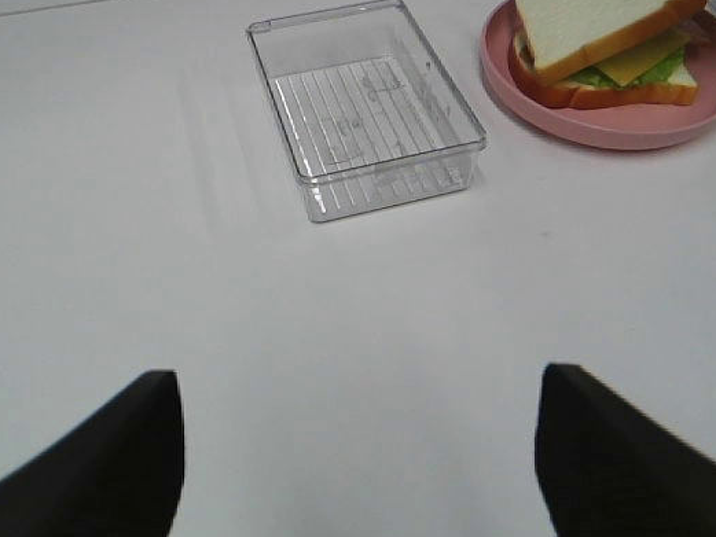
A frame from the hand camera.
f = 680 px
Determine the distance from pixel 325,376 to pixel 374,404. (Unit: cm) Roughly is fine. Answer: 3 cm
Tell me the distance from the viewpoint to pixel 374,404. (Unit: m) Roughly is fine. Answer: 0.39 m
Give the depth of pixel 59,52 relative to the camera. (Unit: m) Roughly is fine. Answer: 0.60 m
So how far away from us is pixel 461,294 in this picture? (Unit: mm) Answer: 434 mm
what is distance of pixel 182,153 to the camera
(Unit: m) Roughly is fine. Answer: 0.52 m
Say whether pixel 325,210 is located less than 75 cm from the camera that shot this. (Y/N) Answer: Y
